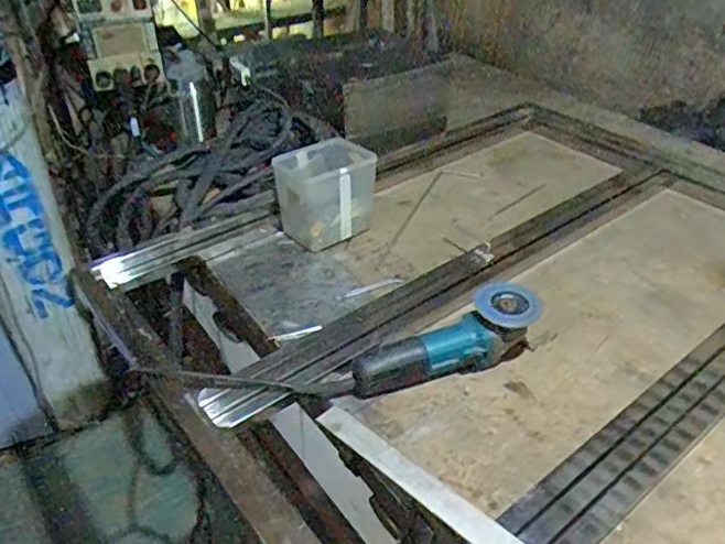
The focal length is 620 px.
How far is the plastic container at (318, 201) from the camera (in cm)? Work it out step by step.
Opposite edges: (325, 140), (325, 249)
Physical size ≈ 20.9 cm
Size in the image = 249 - 140 = 109 px
Distance from the camera = focal length · physical size / size in the image = 620 · 20.9 / 109 = 118.9 cm
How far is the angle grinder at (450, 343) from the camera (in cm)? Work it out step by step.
Opposite edges: (358, 397), (537, 296)
Physical size ≈ 30.0 cm
Size in the image = √((537 - 358)² + (397 - 296)²) = 206 px
Distance from the camera = focal length · physical size / size in the image = 620 · 30.0 / 206 = 90.3 cm
